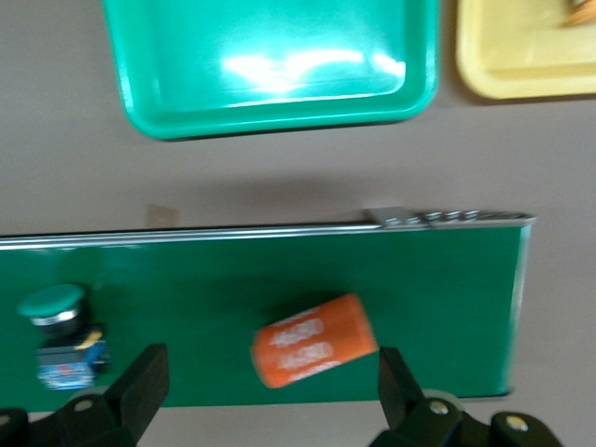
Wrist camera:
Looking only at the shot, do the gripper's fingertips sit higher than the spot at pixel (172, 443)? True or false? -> true
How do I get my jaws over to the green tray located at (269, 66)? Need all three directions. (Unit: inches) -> left: 0.5; up: 6.9; forward: 6.3
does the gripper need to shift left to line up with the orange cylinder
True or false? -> false
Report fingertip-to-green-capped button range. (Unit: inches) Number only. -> 7.5
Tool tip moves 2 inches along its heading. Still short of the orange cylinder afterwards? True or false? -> true
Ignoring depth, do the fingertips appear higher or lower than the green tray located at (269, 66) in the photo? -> lower
